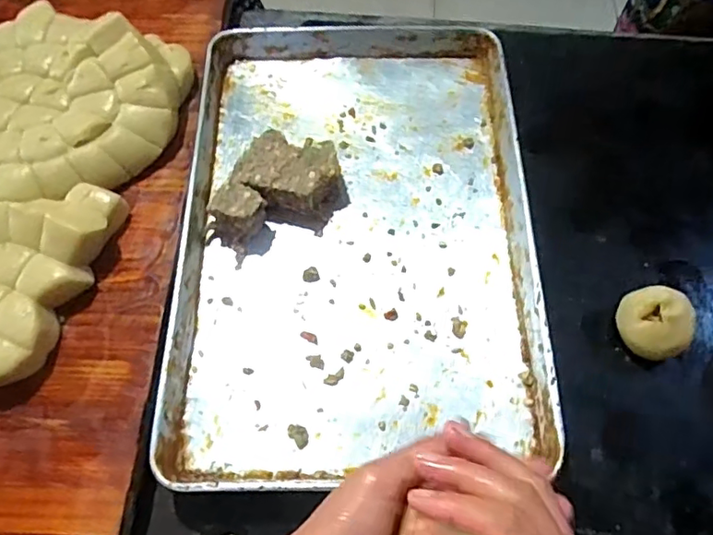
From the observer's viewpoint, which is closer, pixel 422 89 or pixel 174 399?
pixel 174 399

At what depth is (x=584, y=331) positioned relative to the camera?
0.638m

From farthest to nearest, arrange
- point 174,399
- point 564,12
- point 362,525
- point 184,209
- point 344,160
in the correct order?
point 564,12 > point 344,160 > point 184,209 > point 174,399 > point 362,525

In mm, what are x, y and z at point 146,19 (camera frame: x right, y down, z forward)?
(-310, -365, 835)

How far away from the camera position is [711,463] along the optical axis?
574mm

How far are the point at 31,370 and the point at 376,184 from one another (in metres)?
0.449

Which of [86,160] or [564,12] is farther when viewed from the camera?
[564,12]

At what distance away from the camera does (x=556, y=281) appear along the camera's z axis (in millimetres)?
647

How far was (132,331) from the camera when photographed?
2.030 feet

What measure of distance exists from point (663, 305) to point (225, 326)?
479mm

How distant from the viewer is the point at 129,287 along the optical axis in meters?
0.640

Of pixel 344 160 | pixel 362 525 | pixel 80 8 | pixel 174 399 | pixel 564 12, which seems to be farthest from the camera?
pixel 564 12

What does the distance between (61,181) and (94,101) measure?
10.8 centimetres

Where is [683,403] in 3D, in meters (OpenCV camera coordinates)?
(0.349, 0.145, 0.605)

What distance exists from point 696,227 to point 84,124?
75.9cm

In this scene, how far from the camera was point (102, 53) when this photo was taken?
692 mm

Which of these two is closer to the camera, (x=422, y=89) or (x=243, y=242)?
(x=243, y=242)

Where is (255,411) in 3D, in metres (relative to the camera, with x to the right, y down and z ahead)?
(-0.109, 0.155, 0.607)

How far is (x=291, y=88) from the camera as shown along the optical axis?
2.657 feet

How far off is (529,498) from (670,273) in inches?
19.80

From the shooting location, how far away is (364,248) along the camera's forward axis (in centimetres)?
69.5

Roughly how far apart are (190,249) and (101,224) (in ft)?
0.333

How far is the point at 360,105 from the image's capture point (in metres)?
0.789
